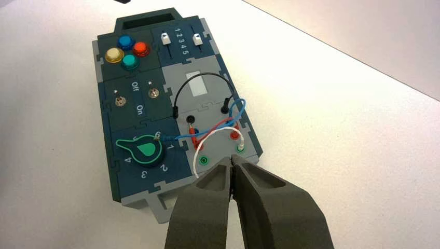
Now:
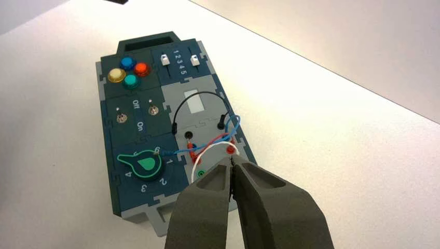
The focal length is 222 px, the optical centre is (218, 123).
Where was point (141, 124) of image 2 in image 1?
[141, 107]
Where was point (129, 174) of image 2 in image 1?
[129, 159]
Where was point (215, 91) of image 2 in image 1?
[218, 72]
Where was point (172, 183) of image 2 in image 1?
[173, 170]
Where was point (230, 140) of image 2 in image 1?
[234, 125]
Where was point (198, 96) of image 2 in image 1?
[200, 78]
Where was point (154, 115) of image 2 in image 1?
[154, 98]
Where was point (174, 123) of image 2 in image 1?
[174, 106]
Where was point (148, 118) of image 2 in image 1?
[148, 101]
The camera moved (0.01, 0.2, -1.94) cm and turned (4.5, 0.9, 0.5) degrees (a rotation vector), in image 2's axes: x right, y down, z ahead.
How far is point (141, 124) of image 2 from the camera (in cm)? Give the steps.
Match in image 1: (141, 107)
Lens distortion: small
With the camera's turn undone = (141, 107) rotated by (-4.5, -0.9, -0.5) degrees = (137, 125)
Parallax in x = 137 − 141 = -4 px, too small to triangulate
Depth by eye ≈ 36.7 cm
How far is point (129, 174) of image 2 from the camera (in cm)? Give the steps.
Match in image 1: (129, 159)
Lens distortion: small
With the camera's turn undone = (129, 159) rotated by (-4.5, -0.9, -0.5) degrees = (124, 178)
Parallax in x = 124 − 129 = -5 px, too small to triangulate
Depth by eye ≈ 32.5 cm
